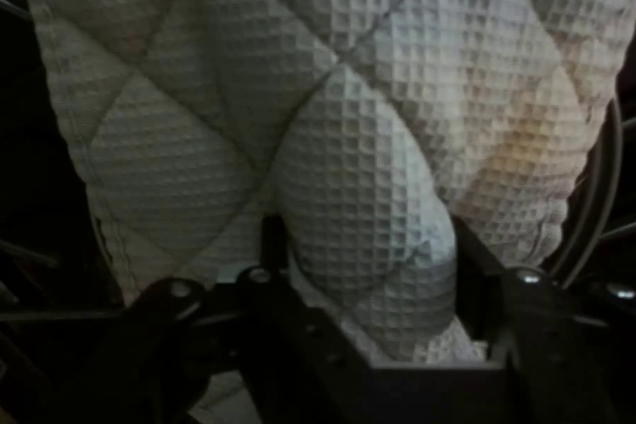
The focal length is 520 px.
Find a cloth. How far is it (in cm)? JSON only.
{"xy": [356, 86], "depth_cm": 12.5}
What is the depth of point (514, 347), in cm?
9.4
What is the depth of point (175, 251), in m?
0.171
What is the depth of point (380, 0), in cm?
12.2
